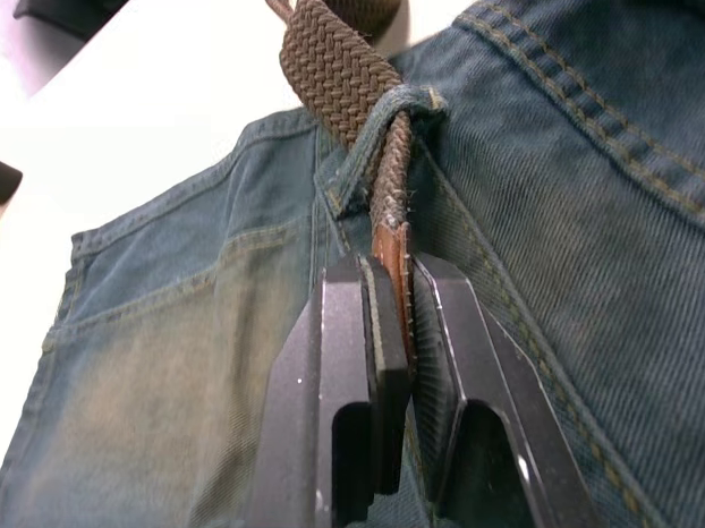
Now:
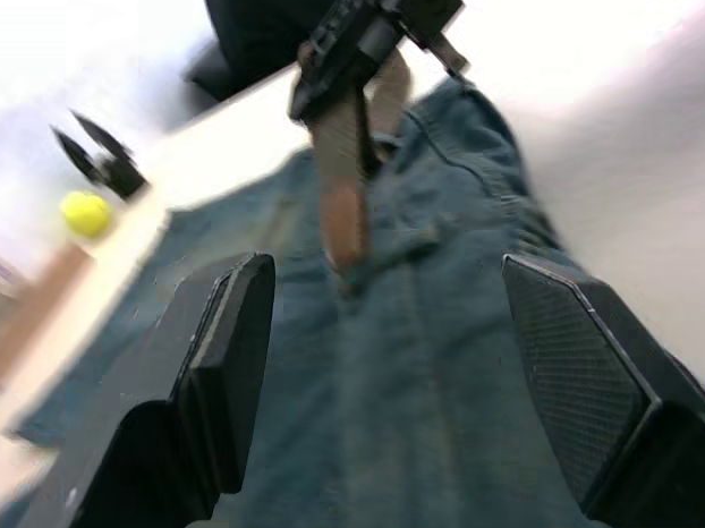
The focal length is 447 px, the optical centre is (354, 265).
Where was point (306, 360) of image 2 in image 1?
hidden
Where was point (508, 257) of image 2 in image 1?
on the gripper
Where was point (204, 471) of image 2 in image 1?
on the gripper
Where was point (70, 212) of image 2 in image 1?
out of view
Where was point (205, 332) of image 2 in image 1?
on the gripper
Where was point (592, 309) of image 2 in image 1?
on the gripper
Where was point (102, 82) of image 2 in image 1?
out of view
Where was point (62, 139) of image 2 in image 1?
out of view
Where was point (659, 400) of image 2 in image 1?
on the gripper
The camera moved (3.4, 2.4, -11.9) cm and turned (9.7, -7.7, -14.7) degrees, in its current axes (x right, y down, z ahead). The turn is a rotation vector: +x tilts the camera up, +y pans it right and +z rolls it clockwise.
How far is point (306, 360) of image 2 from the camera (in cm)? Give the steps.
In image 1: hidden, so can't triangulate
Depth by eye ≈ 24.3 cm
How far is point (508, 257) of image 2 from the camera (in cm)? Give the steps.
In image 1: it moves with the camera, so can't triangulate
Depth by eye ≈ 9.8 cm
